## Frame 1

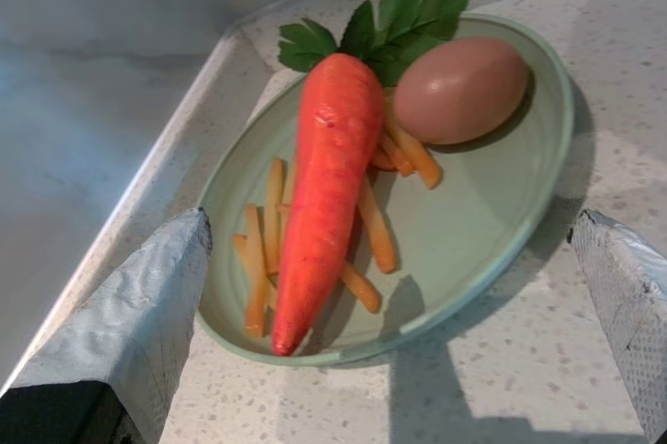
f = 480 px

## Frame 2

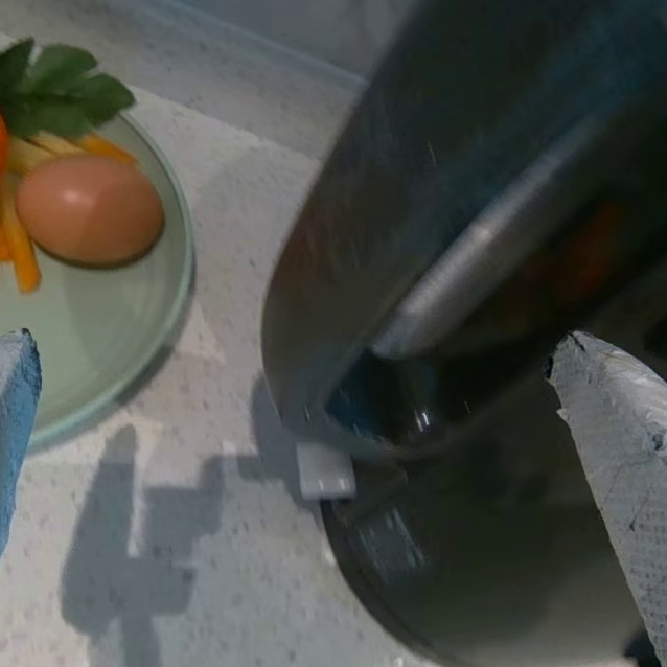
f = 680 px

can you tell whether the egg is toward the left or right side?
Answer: left
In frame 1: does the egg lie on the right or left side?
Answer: right
